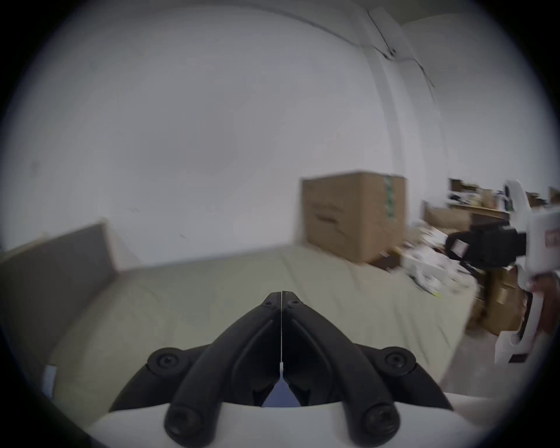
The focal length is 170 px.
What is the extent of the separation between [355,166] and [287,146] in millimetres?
760

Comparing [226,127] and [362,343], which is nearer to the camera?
[362,343]

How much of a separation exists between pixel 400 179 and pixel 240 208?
1109mm

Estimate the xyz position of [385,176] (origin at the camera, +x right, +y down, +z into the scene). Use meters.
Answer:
(0.614, -0.282, 0.814)

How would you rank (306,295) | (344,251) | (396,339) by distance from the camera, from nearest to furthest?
1. (396,339)
2. (306,295)
3. (344,251)

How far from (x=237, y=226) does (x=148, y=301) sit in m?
0.743

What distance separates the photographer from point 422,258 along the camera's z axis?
0.623m

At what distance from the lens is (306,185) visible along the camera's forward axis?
1.256 meters

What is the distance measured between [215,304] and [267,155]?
1017mm

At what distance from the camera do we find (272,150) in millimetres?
1153

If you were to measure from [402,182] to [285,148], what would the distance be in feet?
2.902

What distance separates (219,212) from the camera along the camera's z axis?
1072 millimetres

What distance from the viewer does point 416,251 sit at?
2.307 ft

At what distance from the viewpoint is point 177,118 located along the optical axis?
2.762ft

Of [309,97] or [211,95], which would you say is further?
[309,97]

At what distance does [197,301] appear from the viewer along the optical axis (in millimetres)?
586

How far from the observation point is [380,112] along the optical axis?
157.5 cm

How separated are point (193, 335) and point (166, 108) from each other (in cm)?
133.5

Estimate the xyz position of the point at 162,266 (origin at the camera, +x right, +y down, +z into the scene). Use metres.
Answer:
(-0.822, 0.291, 0.945)

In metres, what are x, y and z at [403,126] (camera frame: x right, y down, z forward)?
(1.888, -1.511, 1.784)

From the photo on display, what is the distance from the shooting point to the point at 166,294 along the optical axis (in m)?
0.622

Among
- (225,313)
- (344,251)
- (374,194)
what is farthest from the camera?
(344,251)
